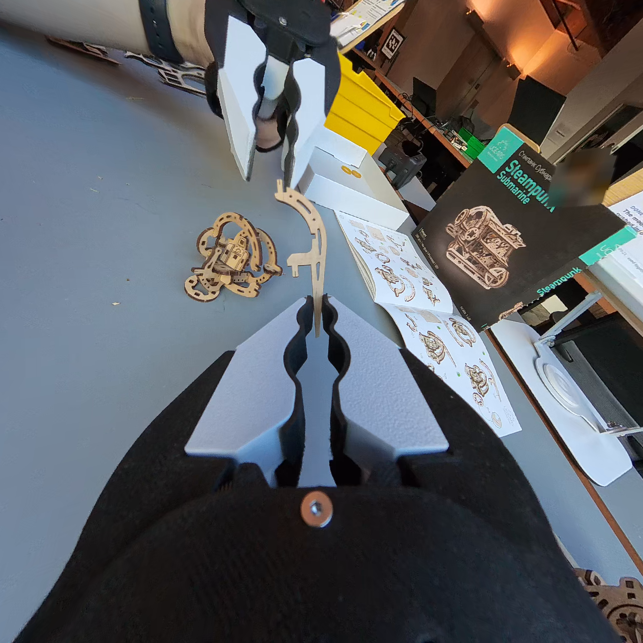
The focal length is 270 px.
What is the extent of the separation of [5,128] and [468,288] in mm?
456

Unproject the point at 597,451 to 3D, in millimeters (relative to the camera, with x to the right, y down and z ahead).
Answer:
(339, 160, 332)

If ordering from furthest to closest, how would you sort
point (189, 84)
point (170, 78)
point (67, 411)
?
point (189, 84) > point (170, 78) > point (67, 411)

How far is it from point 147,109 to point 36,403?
30.7 centimetres

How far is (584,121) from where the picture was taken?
11.959ft

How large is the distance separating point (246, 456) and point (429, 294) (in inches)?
12.53

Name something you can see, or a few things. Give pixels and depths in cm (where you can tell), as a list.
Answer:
- table (86, 243): 16.3 cm
- black product box (504, 243): 32.7 cm
- wooden sub-assembly (231, 257): 17.2 cm
- booklet (417, 306)

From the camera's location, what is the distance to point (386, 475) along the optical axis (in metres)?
0.058

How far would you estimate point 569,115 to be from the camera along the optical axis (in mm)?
3813

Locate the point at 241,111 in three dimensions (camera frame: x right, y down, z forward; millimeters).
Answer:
(-49, -129, 166)

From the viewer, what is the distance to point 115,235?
0.176 m

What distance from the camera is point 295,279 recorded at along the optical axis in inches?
9.50

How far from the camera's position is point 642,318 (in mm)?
264

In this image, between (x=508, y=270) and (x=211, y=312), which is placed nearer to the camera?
(x=211, y=312)

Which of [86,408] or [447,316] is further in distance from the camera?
[447,316]

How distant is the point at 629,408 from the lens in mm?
877

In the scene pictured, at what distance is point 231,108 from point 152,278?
0.383 feet

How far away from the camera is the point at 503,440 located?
0.258m
